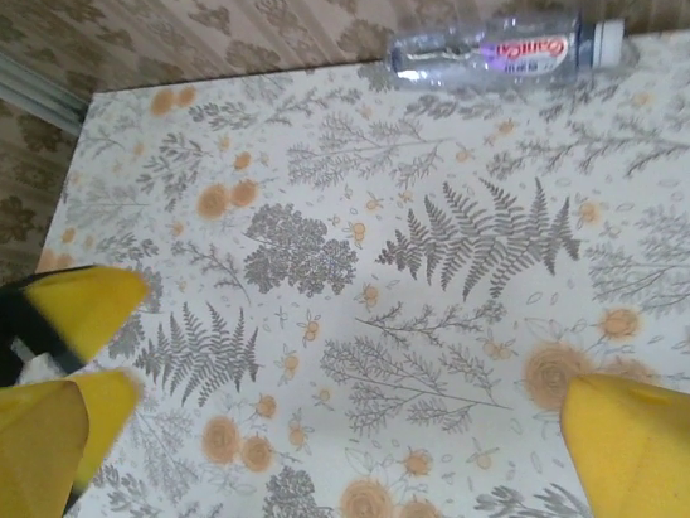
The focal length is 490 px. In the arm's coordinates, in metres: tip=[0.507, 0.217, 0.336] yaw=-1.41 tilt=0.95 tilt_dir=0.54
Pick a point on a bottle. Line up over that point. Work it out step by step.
Bottle: pixel (523, 51)
Going straight down, the gripper lands at: (520, 420)
Gap right in the image ≈ 0.053 m
Gap up in the image ≈ 0.257 m
Image right, in the arm's axes = (cos(yaw), sin(yaw)) = (cos(-1.41), sin(-1.41)) = (0.160, -0.987)
Image up, in the arm's axes = (-sin(yaw), cos(yaw)) = (0.987, 0.160)
Move = gap right × image right + gap up × image up = 0.053 × (0.160, -0.987) + 0.257 × (0.987, 0.160) = (0.262, -0.011) m
Target = tip + move = (0.507, 0.217) + (0.262, -0.011) = (0.769, 0.206) m
Length of the move = √(0.262² + (-0.011)²) = 0.262 m
Already lined up (within 0.02 m)? 0.262 ≥ 0.02, so no
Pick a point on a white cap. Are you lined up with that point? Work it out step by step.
White cap: pixel (607, 46)
Going straight down, the gripper lands at: (520, 420)
Gap right in the image ≈ 0.108 m
Gap up in the image ≈ 0.248 m
Image right, in the arm's axes = (cos(yaw), sin(yaw)) = (cos(-1.41), sin(-1.41)) = (0.160, -0.987)
Image up, in the arm's axes = (-sin(yaw), cos(yaw)) = (0.987, 0.160)
Move = gap right × image right + gap up × image up = 0.108 × (0.160, -0.987) + 0.248 × (0.987, 0.160) = (0.262, -0.067) m
Target = tip + move = (0.507, 0.217) + (0.262, -0.067) = (0.769, 0.150) m
Length of the move = √(0.262² + (-0.067)²) = 0.270 m
Lined up (within 0.02 m)? 0.270 ≥ 0.02, so no
